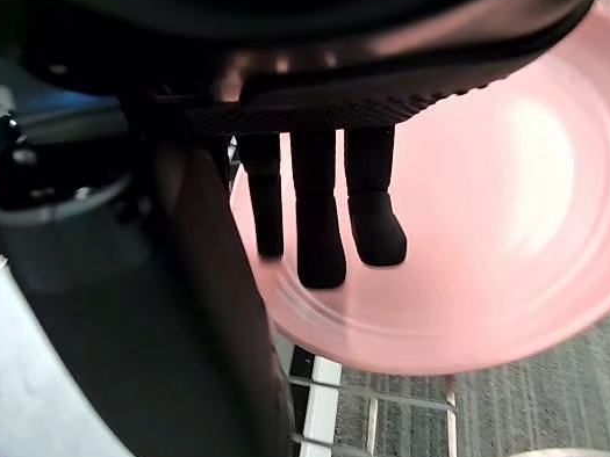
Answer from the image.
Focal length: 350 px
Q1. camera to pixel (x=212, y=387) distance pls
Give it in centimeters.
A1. 6.0

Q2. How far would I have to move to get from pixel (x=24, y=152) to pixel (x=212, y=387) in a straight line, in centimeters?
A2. 4.7

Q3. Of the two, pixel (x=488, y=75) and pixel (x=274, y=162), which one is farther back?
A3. pixel (x=274, y=162)

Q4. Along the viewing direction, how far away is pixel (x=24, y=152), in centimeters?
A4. 4.9

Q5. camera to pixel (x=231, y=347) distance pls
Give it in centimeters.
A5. 6.2

